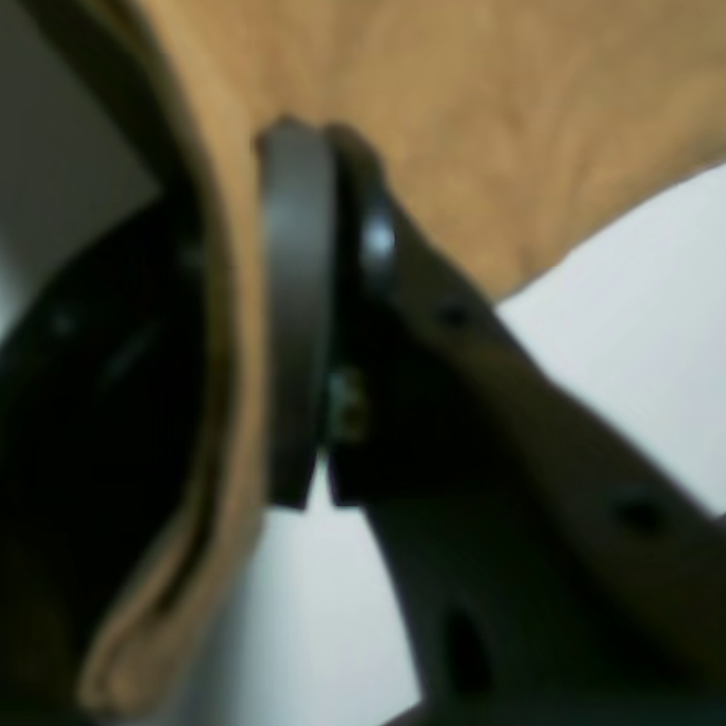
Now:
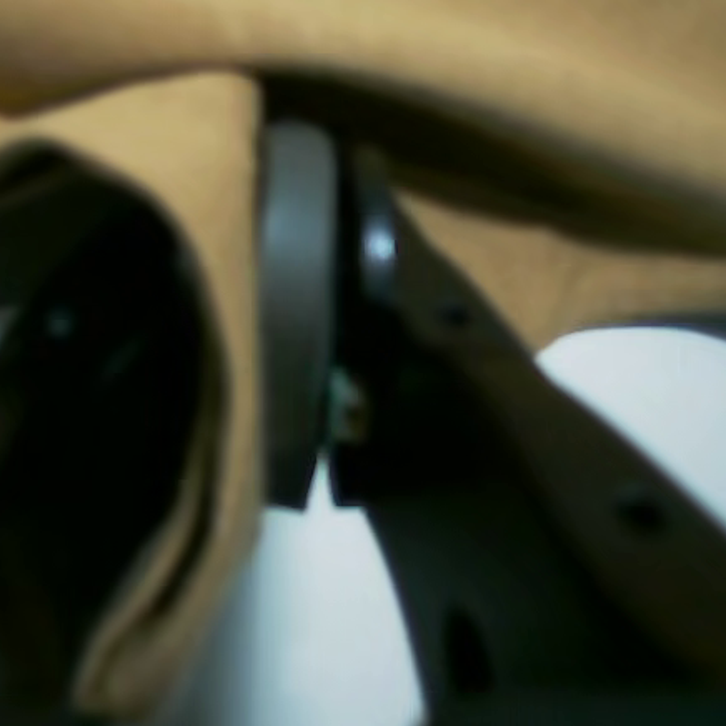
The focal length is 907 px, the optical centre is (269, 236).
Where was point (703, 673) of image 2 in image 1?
on the gripper
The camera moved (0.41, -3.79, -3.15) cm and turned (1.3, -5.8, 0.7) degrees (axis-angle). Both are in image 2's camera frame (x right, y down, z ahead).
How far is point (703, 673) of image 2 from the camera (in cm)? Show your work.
In image 1: it moves with the camera, so can't triangulate
Depth ≈ 5.1 cm
